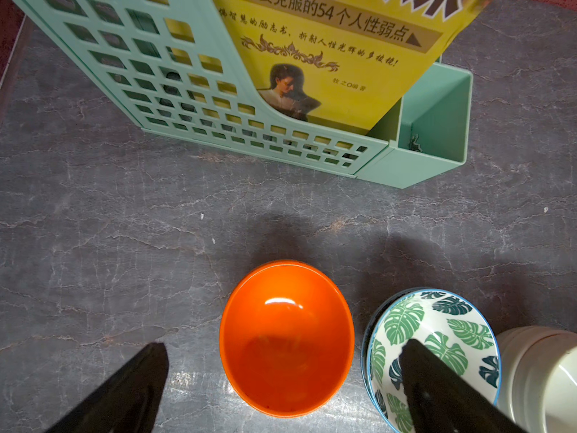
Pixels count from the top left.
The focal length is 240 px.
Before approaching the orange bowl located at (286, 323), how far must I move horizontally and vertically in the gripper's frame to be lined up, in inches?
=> Aligning the claw with the orange bowl located at (286, 323) in the gripper's own frame takes 0.1 in right and 4.4 in down.
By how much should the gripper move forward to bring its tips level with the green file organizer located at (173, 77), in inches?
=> 5.6 in in the pointing direction.
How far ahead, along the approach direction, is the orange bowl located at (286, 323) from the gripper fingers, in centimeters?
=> 10.8 cm in the pointing direction.
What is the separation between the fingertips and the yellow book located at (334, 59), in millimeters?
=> 157 mm away.
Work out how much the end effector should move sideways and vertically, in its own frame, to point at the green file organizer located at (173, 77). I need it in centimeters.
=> Move the gripper 8.2 cm left and 9.2 cm up.
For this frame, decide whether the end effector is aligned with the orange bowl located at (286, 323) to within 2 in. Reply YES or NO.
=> NO
